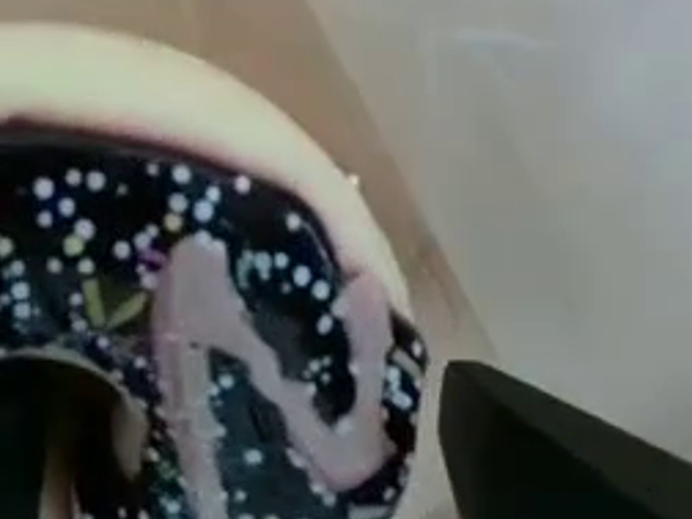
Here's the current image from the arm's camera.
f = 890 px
If you measured from the camera, would the spot at (668, 270) or the spot at (215, 396) be closer?
spot at (215, 396)
Looking at this photo, what's the depth of the spot at (361, 503) in m? Round it. Digits only.
0.10
how far away is the spot at (270, 105) from the spot at (361, 503)
[m] Round it. Digits only.
0.04
